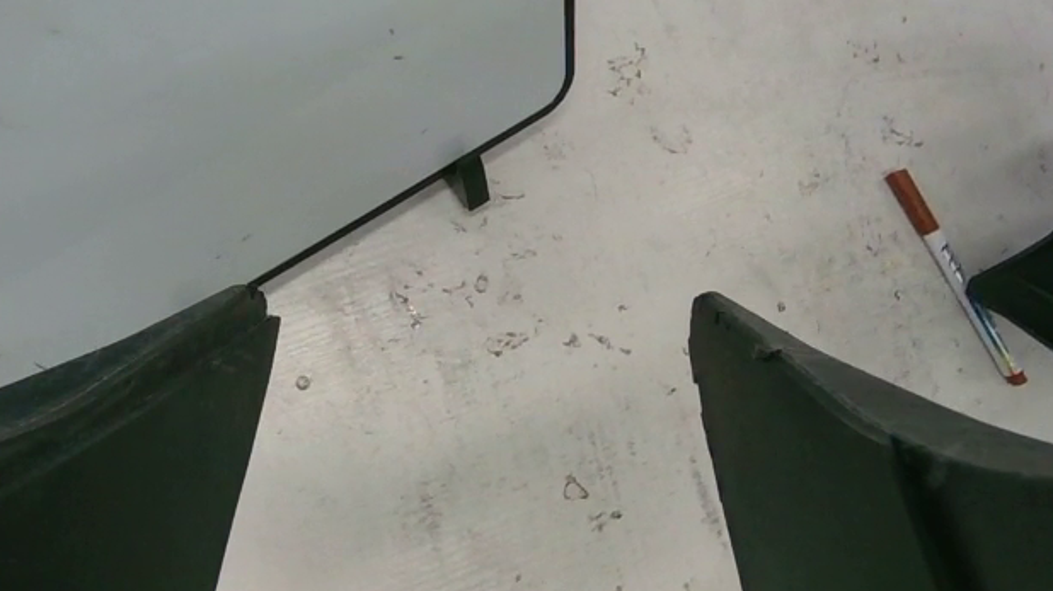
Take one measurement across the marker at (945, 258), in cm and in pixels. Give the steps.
Physical size ~ 14.3 cm
Opposite edges: (894, 172), (1020, 384)
Apparent size = sqrt((1020 - 894)**2 + (384 - 172)**2) = 247 px
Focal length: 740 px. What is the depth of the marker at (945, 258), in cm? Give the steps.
Distance from the camera = focal length * physical size / apparent size = 740 * 14.3 / 247 = 42.8 cm
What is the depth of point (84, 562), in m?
0.084
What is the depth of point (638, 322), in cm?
39.2
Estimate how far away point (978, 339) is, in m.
0.432
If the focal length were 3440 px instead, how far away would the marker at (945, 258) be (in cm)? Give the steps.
Distance from the camera = focal length * physical size / apparent size = 3440 * 14.3 / 247 = 199.2 cm
